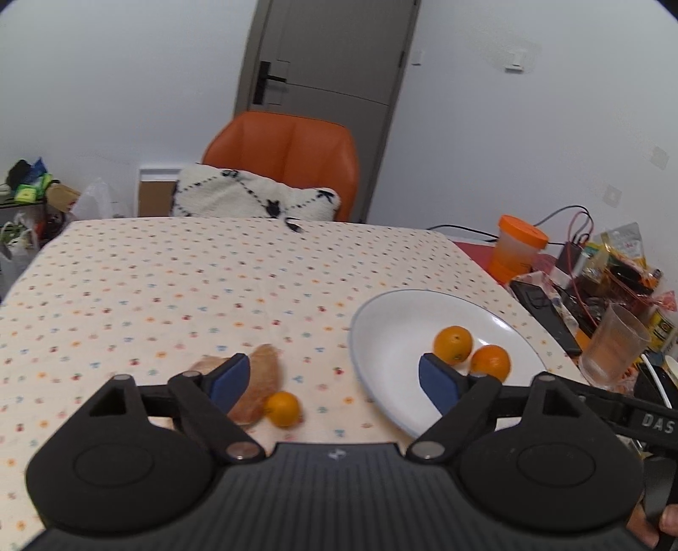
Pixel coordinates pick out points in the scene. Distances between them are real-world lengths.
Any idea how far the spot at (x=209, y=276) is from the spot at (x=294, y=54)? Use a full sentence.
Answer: Measured in 3D, the distance from the spot at (x=209, y=276) to the spot at (x=294, y=54) is 1.472 m.
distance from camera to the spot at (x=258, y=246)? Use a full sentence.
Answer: The camera is separated from the spot at (x=258, y=246) by 0.424 m.
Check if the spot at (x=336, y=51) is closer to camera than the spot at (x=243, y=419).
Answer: no
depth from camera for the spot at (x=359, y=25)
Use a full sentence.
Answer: As far as I can tell, the spot at (x=359, y=25) is 1.254 m from the camera.
